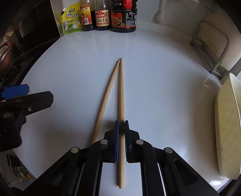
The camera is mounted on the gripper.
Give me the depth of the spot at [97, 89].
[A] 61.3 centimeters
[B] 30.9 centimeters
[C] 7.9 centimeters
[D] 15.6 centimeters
D
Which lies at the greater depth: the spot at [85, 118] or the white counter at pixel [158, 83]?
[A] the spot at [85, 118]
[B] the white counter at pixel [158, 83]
B
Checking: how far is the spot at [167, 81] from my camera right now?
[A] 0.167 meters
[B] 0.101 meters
A
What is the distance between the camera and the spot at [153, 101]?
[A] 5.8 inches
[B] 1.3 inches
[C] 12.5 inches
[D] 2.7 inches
A
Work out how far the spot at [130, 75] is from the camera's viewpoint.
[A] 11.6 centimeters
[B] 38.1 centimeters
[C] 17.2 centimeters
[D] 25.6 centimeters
C
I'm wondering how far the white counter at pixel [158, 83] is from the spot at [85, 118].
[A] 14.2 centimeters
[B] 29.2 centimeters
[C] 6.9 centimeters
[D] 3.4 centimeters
A
